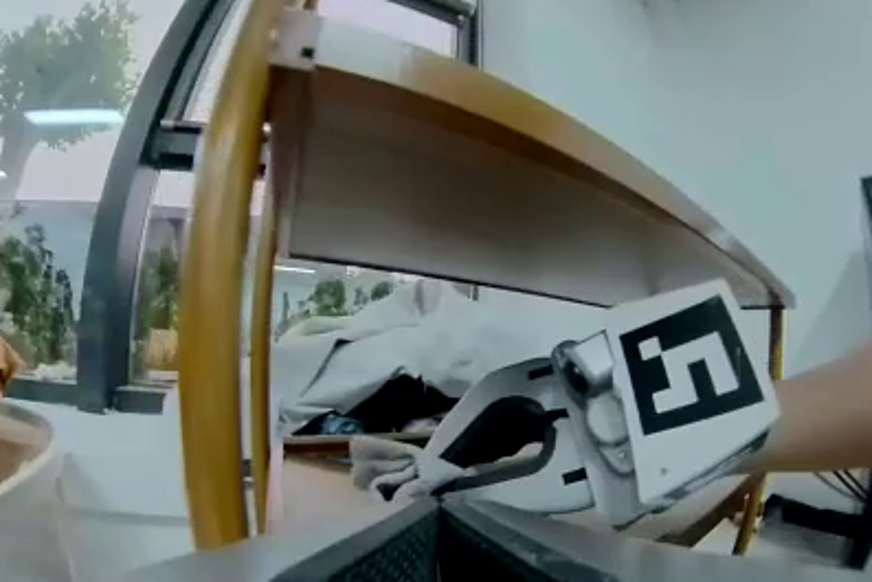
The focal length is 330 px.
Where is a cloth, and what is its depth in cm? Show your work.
Position in the image: (387, 468)
Edges: (353, 461), (448, 485)
Span in the image = √((448 - 353)² + (485 - 461)²) = 98 px
Physical span ≈ 5.5 cm
Depth = focal length × physical span / span in the image = 330 × 5.5 / 98 = 18.5 cm
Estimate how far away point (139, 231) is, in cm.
63.5
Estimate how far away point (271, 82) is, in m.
0.08
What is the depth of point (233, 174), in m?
0.09
